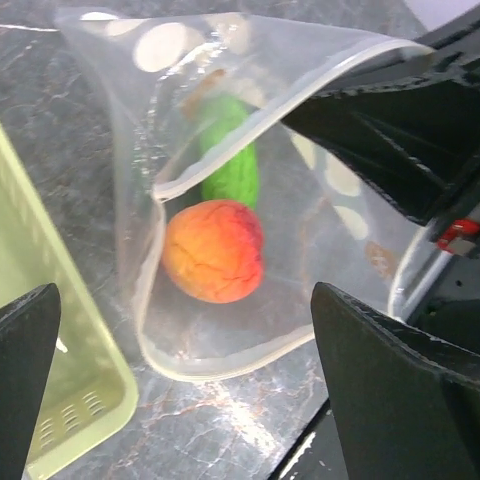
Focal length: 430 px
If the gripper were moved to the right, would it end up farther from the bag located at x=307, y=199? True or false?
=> False
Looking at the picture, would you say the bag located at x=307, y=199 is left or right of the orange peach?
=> Right
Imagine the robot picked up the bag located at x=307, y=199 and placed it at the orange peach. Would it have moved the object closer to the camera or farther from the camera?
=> Closer
